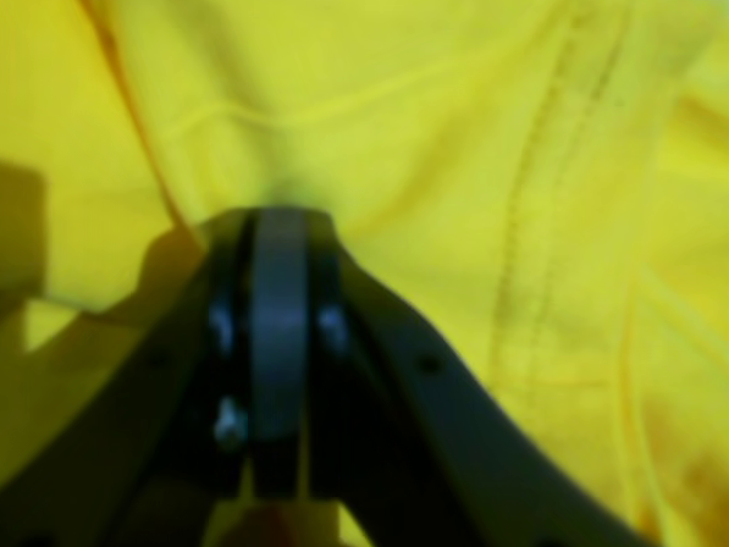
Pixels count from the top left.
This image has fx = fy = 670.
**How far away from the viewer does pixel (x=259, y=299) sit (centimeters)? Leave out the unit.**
8.9

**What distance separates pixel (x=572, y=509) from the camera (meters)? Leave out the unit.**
0.063

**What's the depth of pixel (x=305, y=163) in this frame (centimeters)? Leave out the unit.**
11.7

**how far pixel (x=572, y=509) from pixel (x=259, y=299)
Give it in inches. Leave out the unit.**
1.8

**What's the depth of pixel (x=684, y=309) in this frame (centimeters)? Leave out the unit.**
15.4

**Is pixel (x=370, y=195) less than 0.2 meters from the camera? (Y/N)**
Y

